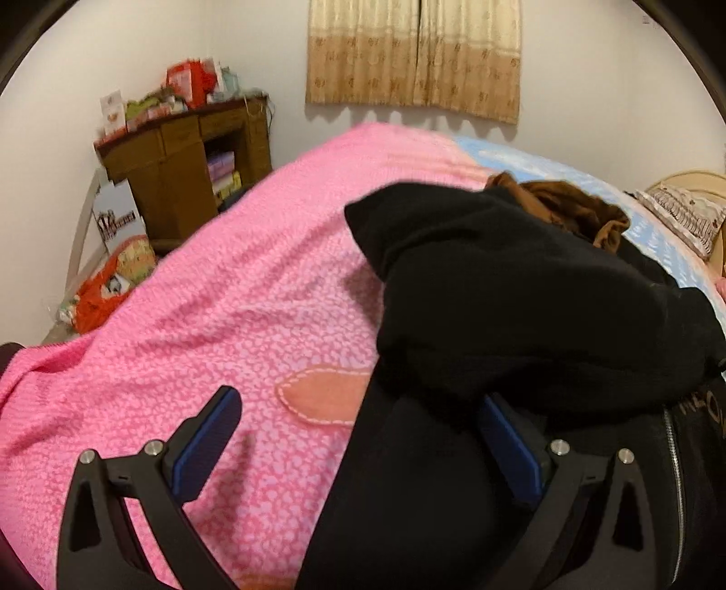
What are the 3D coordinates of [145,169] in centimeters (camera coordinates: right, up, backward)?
(-93.0, 61.6, -86.1)

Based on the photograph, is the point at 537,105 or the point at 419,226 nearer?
the point at 419,226

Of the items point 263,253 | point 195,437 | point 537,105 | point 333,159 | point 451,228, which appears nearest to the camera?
point 195,437

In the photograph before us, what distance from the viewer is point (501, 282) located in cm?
9.4

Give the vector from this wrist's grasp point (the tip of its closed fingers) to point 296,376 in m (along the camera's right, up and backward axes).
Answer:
(-0.029, -0.001, -0.007)

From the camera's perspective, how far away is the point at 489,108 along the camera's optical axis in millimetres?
1228

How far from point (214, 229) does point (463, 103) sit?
173.9 cm

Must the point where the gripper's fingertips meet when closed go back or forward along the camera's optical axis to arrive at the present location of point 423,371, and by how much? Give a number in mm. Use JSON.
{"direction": "back", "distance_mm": 24}

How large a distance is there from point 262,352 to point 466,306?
4.20 inches

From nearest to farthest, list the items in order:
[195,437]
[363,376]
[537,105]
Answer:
[195,437] → [363,376] → [537,105]

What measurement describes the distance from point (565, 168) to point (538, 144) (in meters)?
0.837

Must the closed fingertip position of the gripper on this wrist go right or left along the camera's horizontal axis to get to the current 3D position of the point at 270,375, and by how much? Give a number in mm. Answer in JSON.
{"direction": "left", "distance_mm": 43}

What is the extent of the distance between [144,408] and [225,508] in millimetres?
70

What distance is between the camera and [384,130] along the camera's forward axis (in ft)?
2.496

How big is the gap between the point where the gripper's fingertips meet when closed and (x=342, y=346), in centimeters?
2.7

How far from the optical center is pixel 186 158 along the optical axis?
960 millimetres

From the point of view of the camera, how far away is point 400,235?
12.4 cm

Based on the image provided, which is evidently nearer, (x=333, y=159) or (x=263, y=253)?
(x=263, y=253)

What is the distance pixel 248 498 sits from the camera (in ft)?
0.290

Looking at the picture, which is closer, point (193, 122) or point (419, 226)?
point (419, 226)

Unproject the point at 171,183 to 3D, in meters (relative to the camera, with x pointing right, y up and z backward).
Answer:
(-0.795, 0.540, -0.928)

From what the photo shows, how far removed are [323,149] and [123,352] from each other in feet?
1.833

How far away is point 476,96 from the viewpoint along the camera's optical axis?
1199 millimetres

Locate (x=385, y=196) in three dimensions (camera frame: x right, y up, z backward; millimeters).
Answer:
(17, 60, -141)

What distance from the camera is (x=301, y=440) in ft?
0.362

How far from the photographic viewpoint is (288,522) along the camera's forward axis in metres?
0.082

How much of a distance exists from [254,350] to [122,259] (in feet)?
4.262
